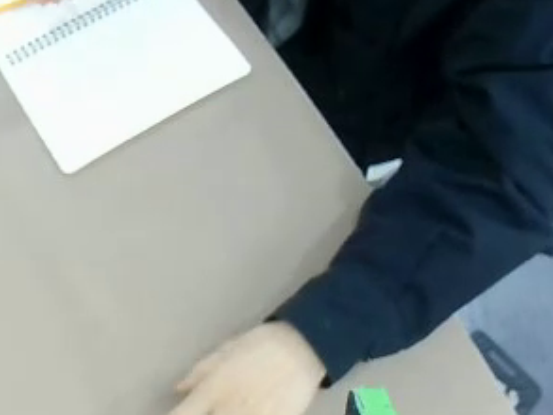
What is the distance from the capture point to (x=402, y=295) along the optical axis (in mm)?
527

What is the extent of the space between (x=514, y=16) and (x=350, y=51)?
0.226 metres

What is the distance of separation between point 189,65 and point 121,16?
0.299ft

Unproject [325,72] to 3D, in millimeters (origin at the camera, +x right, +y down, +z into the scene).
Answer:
(58, -156, 787)

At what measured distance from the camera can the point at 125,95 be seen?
642mm

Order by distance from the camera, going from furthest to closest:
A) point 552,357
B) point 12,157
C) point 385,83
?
1. point 552,357
2. point 385,83
3. point 12,157

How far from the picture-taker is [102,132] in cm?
62.6

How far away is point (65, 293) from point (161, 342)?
9.5cm

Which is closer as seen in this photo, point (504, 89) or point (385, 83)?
point (504, 89)

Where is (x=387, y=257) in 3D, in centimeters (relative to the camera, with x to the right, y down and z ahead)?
(8.8, 3.9, 53.4)

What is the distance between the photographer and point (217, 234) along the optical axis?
0.610 meters

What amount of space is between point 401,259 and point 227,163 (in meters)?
0.194

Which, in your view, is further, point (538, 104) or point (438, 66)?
point (438, 66)

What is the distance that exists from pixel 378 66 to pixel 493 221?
247mm

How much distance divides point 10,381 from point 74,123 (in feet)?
0.809

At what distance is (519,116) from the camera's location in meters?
0.544

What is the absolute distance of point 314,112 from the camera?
2.185ft

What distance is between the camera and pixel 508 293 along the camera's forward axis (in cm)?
160.1

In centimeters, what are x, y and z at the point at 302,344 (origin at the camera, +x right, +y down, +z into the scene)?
(2.0, 10.0, 49.9)

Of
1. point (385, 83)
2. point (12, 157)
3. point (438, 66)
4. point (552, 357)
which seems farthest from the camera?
point (552, 357)

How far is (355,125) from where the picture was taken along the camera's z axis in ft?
2.733

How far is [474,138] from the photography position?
0.564 meters

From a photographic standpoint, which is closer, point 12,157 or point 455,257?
point 455,257
